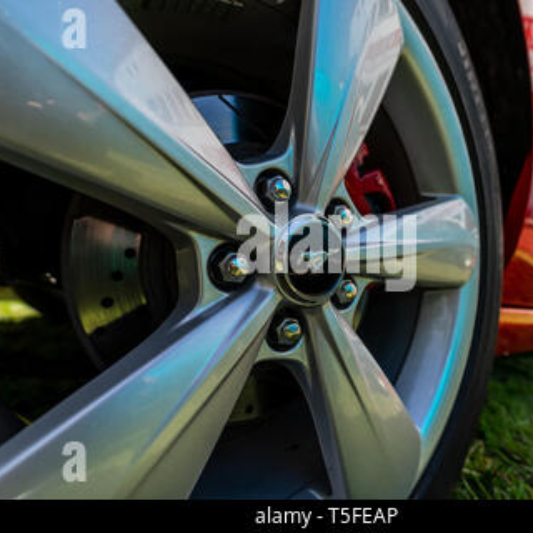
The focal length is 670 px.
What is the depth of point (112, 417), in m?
0.448
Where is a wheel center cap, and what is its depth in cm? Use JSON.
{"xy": [308, 260], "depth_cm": 53.5}
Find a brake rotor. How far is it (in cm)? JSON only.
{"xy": [115, 278], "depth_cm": 57.8}
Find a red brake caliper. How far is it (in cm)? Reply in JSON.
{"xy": [368, 187], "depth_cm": 67.5}
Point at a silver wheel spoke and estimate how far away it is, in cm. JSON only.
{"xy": [357, 413], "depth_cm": 57.0}
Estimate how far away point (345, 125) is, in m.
0.570
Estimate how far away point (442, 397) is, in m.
0.657
